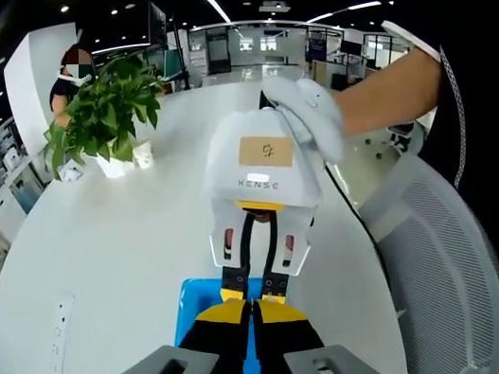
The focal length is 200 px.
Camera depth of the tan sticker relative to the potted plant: closer.
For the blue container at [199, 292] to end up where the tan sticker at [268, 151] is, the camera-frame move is 7.8 centimeters right, 13.9 centimeters up and 15.8 centimeters back.
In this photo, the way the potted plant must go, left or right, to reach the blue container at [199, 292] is right.
